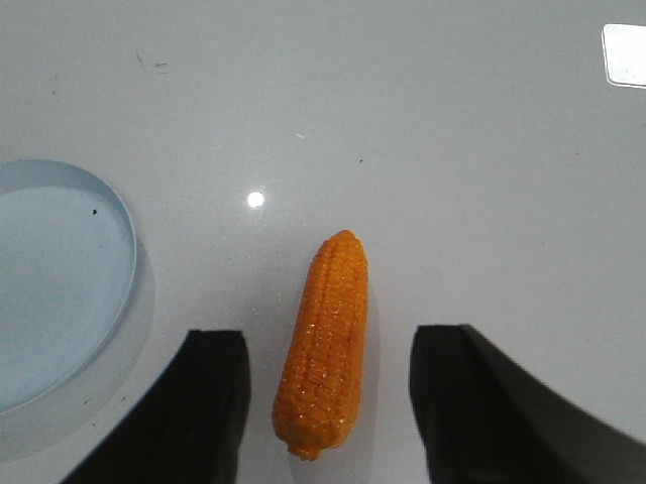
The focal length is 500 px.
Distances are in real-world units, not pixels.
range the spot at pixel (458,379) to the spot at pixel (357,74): 37 cm
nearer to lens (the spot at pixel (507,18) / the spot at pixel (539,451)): The spot at pixel (539,451)
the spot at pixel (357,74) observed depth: 43 cm
